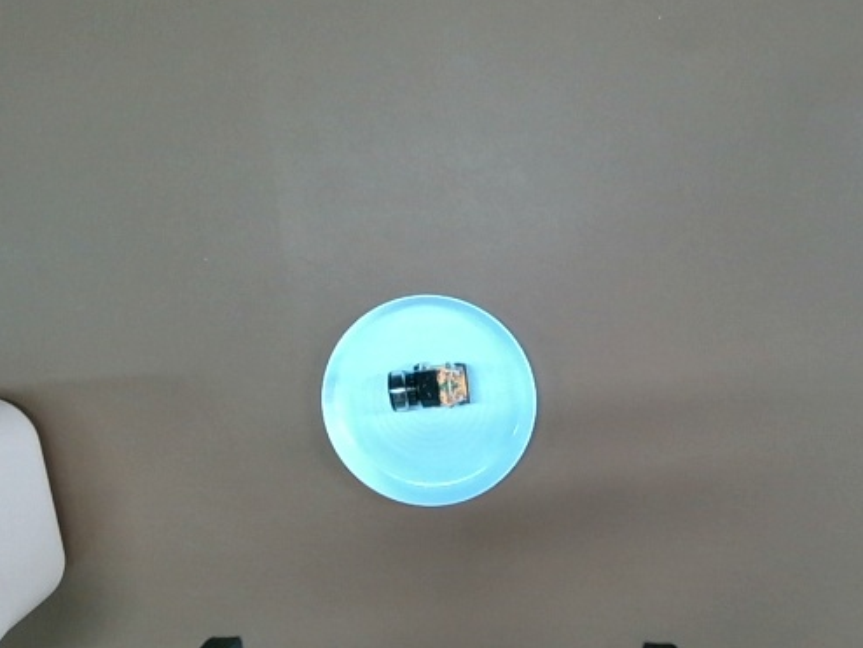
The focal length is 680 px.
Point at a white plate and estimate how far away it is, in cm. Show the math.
Location: (421, 454)
Edge pixels: (322, 400), (535, 400)
Size in the image = 535 - 322 = 213 px
Physical size: about 18.5 cm
Distance = focal length * physical size / size in the image = 680 * 18.5 / 213 = 59.1 cm
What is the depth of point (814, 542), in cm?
62.4
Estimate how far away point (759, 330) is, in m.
0.589
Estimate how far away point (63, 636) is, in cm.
64.5
